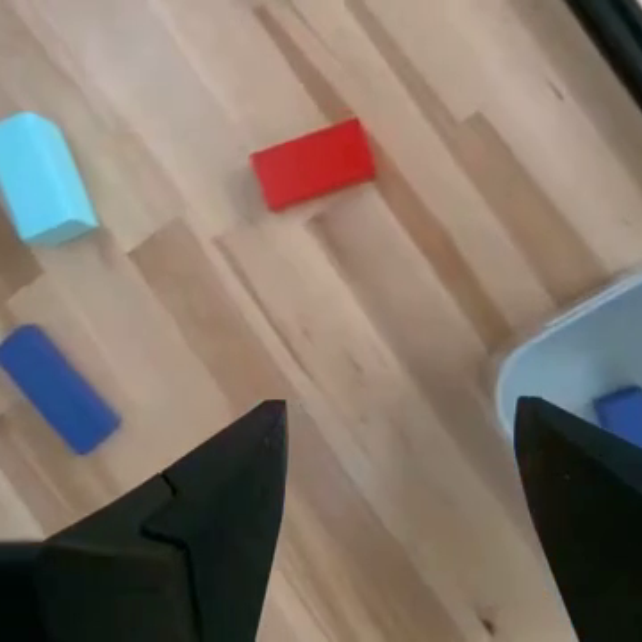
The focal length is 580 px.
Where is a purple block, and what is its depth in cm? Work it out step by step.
Position in the image: (57, 387)
Edges: (9, 334), (102, 442)
Apparent size = √((102 − 9)² + (442 − 334)²) = 143 px
Actual size ≈ 7.8 cm
Depth = focal length × actual size ÷ apparent size = 580 × 7.8 ÷ 143 = 31.6 cm
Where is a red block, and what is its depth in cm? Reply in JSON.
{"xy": [312, 161], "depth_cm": 30.5}
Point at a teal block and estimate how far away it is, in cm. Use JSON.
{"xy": [40, 175], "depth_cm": 29.4}
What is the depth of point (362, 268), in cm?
32.3
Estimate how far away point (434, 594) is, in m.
0.327
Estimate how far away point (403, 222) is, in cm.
32.1
